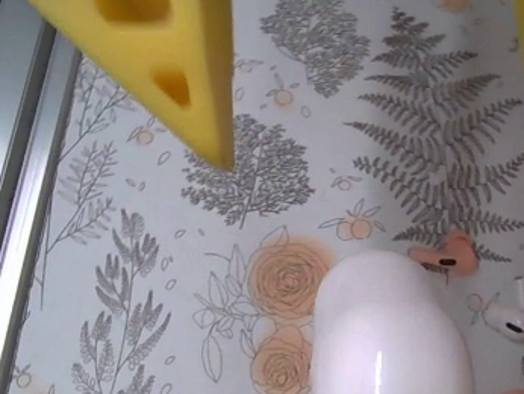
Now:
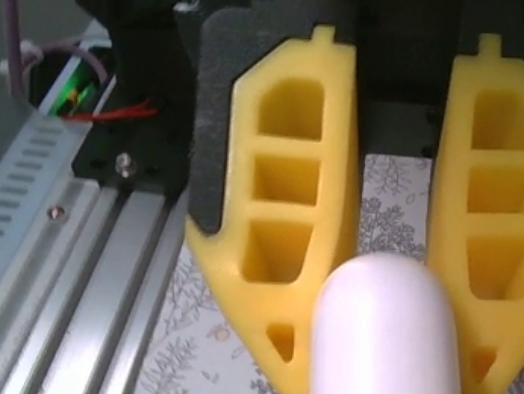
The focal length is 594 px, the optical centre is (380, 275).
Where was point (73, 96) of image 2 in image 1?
out of view
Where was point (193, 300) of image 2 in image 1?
[107, 99]
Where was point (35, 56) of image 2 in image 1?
out of view
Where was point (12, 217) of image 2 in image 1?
out of view
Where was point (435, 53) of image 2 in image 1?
out of view
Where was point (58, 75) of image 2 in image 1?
out of view
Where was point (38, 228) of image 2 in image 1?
out of view
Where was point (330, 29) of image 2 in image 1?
out of view
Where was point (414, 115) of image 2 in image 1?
out of view
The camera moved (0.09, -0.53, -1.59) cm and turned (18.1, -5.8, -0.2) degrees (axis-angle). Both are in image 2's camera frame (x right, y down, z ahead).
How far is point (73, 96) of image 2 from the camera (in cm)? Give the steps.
In image 1: out of view, so can't triangulate
Estimated depth ≈ 41.7 cm
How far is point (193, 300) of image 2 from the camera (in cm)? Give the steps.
In image 1: (107, 99)
Lens distortion: small
Corrected for the turn = (107, 99) rotated by (-18.1, 5.8, 0.2) degrees = (187, 294)
Parallax in x = 187 - 193 = -6 px, too small to triangulate
Estimated depth ≈ 33.1 cm
